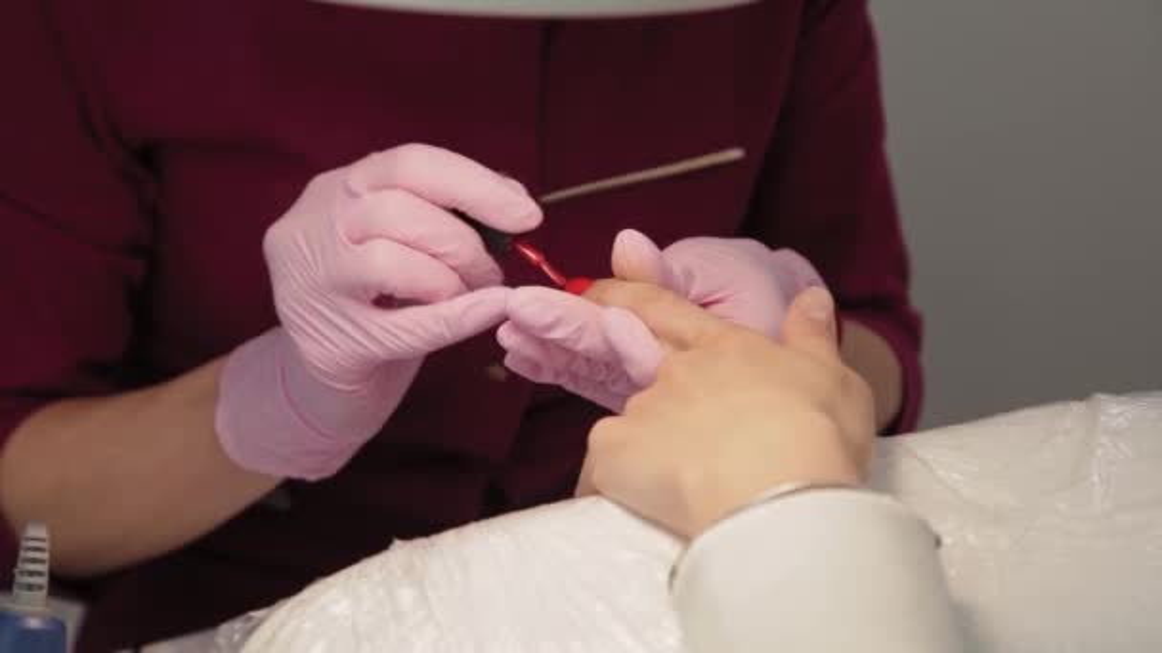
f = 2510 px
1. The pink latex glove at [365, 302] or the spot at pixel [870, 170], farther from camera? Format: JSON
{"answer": "spot at pixel [870, 170]"}
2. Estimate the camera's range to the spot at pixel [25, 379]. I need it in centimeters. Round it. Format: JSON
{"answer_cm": 118}
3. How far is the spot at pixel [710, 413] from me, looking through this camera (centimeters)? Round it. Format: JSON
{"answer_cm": 95}
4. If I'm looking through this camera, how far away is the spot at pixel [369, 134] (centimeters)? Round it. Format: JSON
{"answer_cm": 119}
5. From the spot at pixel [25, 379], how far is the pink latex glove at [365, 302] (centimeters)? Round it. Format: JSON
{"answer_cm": 20}
